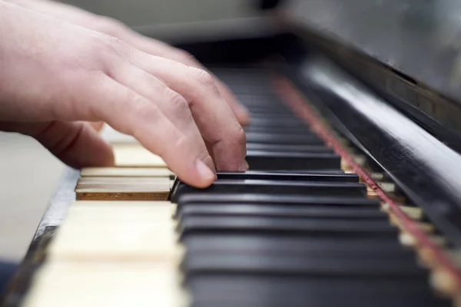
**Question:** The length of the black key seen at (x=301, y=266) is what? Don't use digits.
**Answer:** Ninety-three millimetres.

